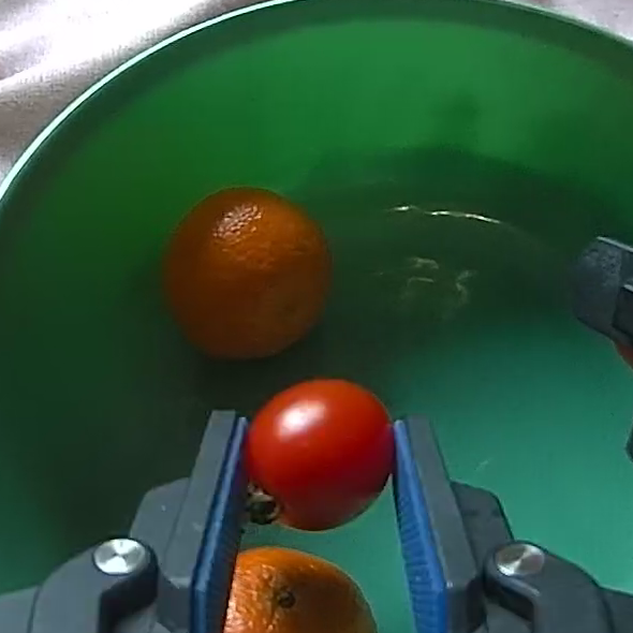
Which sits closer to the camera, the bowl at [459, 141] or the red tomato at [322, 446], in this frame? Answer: the red tomato
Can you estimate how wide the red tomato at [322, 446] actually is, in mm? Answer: 25 mm
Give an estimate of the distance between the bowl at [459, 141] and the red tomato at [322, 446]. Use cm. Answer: 12.5 cm
